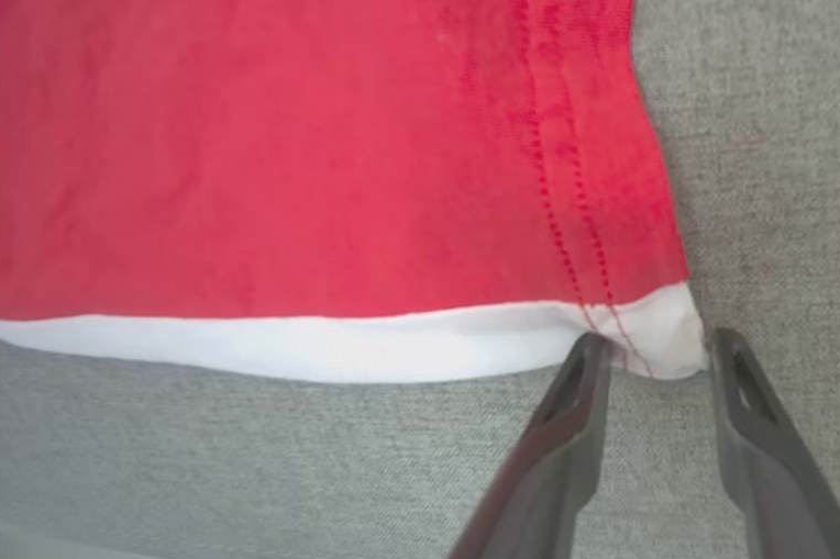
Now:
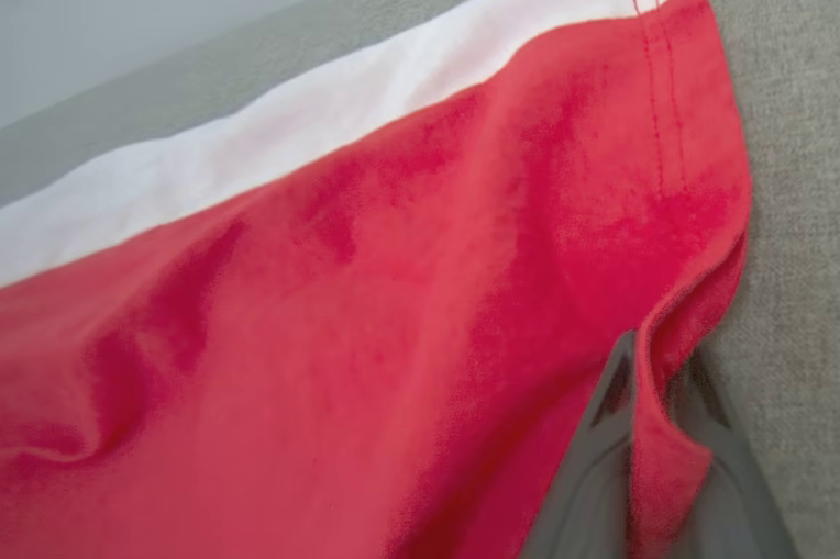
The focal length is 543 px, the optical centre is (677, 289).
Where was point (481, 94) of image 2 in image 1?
out of view
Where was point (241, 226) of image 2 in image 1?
out of view
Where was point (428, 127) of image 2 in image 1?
out of view
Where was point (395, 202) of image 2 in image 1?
out of view
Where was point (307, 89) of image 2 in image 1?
out of view
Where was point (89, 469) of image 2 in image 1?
out of view
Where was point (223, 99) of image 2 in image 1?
out of view
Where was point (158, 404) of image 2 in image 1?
out of view
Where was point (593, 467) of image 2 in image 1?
on the gripper
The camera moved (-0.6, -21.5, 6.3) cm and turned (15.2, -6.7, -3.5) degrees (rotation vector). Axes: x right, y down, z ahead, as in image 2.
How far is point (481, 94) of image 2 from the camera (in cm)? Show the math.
Match in image 1: out of view, so can't triangulate
Depth ≈ 13.0 cm
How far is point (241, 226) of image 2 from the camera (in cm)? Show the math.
Match in image 1: out of view, so can't triangulate
Depth ≈ 13.2 cm
